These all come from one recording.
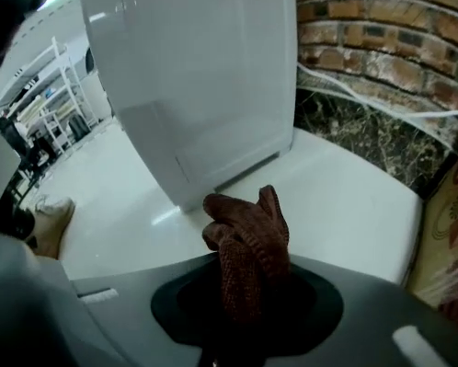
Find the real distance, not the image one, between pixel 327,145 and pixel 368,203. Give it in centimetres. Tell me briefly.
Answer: The Euclidean distance from pixel 327,145 to pixel 368,203 measures 18.8 centimetres.
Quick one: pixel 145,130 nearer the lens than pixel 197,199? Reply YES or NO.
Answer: YES
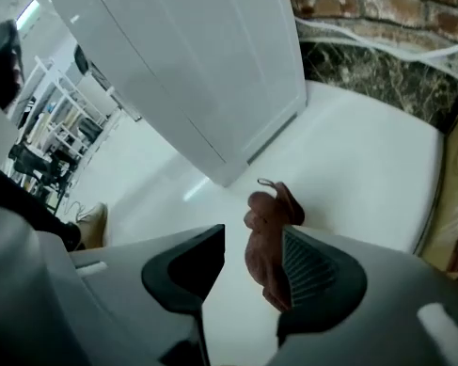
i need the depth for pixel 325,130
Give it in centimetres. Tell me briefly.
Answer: Pixel 325,130 is at a depth of 23.1 centimetres.
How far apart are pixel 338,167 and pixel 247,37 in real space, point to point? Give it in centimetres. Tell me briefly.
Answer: Pixel 338,167 and pixel 247,37 sit about 24.5 centimetres from each other.
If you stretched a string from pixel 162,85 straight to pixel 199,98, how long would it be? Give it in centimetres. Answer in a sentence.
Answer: In the real scene, pixel 162,85 and pixel 199,98 are separated by 4.8 centimetres, point to point.
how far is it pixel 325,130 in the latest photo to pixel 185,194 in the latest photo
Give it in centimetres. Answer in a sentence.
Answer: In the real scene, pixel 325,130 in the latest photo and pixel 185,194 in the latest photo are separated by 33.6 centimetres, point to point.
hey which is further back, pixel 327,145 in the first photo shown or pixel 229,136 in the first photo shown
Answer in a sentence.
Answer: For pixel 327,145 in the first photo shown versus pixel 229,136 in the first photo shown, the deeper object is pixel 327,145 in the first photo shown.
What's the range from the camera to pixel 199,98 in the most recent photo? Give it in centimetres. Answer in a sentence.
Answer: Pixel 199,98 in the most recent photo lies at roughly 15.8 centimetres from the camera.
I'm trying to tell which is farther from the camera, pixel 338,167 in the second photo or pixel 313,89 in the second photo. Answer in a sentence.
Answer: Between pixel 338,167 in the second photo and pixel 313,89 in the second photo, the one lying at greater depth is pixel 313,89 in the second photo.
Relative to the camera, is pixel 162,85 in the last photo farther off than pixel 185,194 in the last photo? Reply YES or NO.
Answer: NO
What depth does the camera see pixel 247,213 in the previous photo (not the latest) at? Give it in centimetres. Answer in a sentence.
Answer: Measured from the camera, pixel 247,213 in the previous photo (not the latest) is 9.0 centimetres away.
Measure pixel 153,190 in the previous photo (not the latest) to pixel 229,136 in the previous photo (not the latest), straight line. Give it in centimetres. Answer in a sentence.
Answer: The vector from pixel 153,190 in the previous photo (not the latest) to pixel 229,136 in the previous photo (not the latest) has a length of 21.5 centimetres.
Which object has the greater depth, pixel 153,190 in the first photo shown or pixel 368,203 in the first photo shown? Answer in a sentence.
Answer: Ranking pixel 153,190 in the first photo shown and pixel 368,203 in the first photo shown by depth, the farther comes out as pixel 153,190 in the first photo shown.
